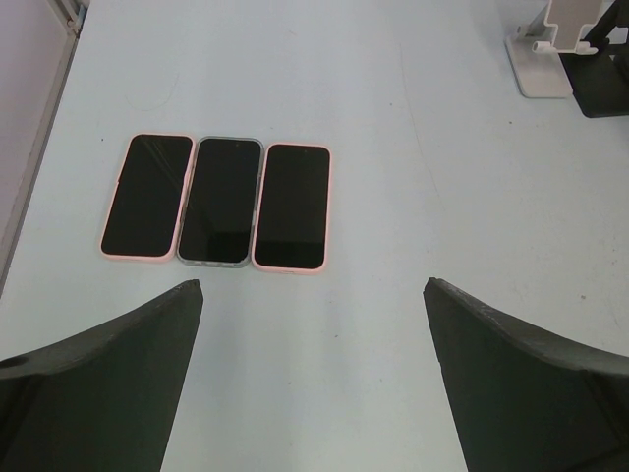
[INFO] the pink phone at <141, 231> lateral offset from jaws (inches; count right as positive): -6.9
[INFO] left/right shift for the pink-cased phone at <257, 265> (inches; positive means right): -2.2
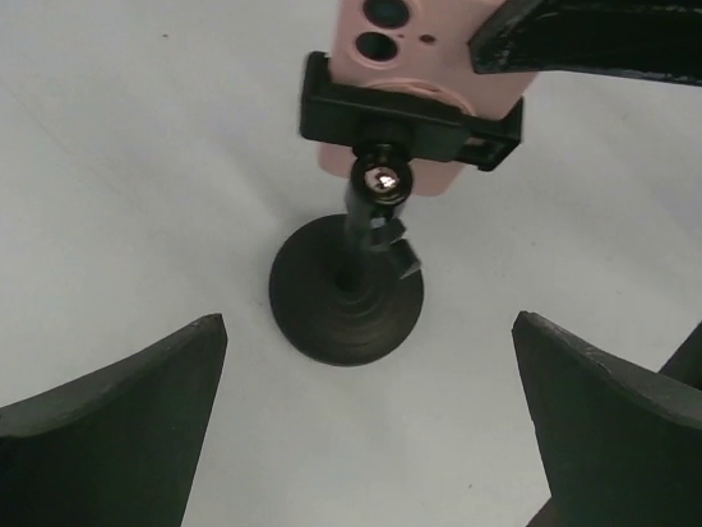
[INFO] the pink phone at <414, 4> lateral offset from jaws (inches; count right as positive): 0.6
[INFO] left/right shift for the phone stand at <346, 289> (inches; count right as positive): -0.7
